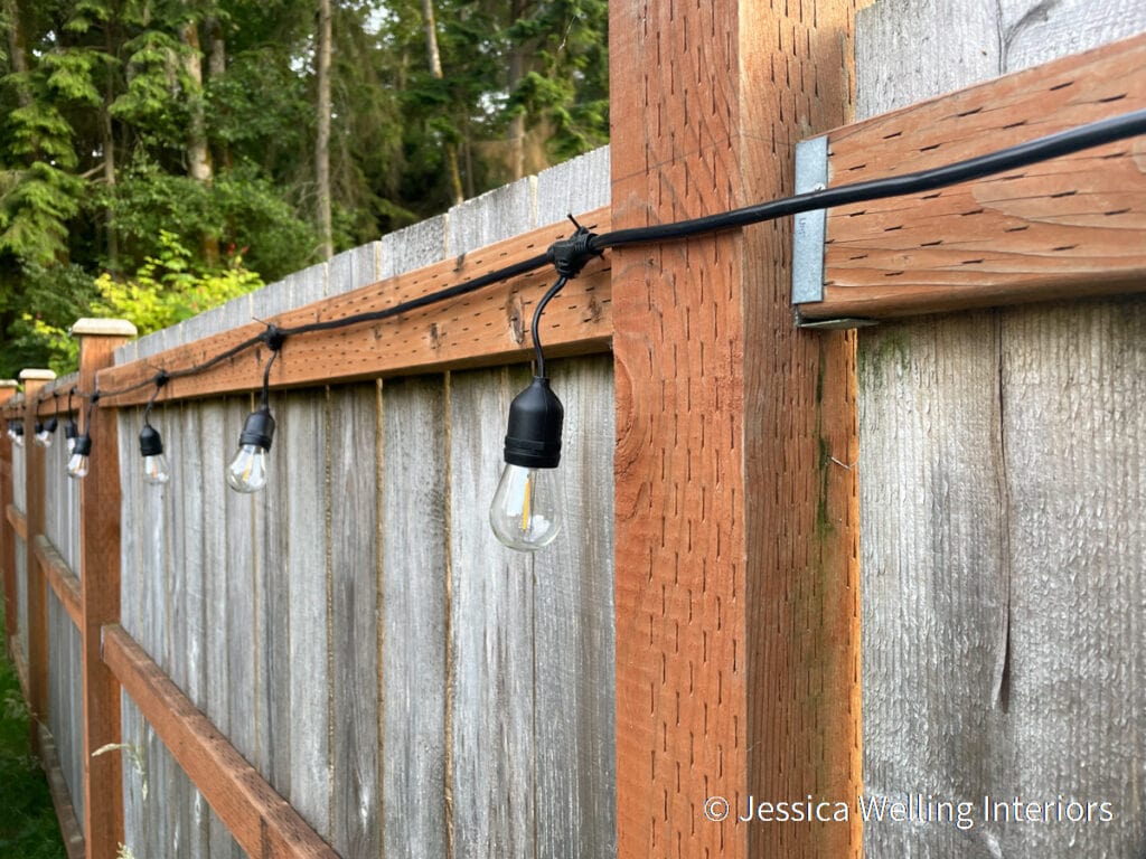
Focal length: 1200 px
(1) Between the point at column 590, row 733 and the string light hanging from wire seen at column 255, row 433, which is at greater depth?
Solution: string light hanging from wire seen at column 255, row 433
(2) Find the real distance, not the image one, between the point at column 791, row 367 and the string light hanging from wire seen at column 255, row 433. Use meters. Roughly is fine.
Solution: 1.0
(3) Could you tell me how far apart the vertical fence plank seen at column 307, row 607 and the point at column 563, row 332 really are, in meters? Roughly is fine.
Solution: 0.9
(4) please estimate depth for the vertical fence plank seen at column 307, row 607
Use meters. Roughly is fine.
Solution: 2.0
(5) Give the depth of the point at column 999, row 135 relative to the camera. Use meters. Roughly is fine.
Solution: 1.0
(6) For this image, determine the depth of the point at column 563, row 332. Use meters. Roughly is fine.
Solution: 1.3
